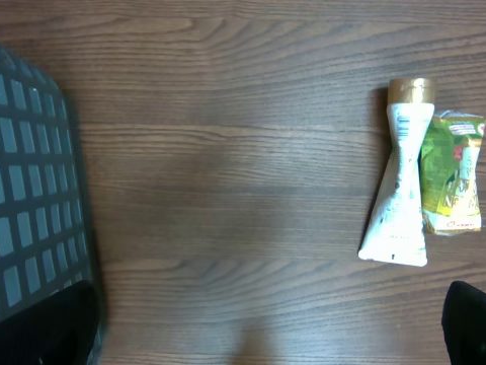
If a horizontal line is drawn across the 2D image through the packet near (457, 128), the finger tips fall below it.
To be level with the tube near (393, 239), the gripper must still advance 23.9 centimetres.
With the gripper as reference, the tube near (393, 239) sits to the right.
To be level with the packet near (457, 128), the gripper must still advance 25.6 centimetres.
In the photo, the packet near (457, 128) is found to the right of the gripper.
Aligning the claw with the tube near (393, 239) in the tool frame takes 14.6 centimetres to the right and 15.1 centimetres down.
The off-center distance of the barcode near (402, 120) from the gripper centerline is 14.1 centimetres to the right.
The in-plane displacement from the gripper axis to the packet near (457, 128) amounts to 19.6 centimetres to the right and 2.4 centimetres down.
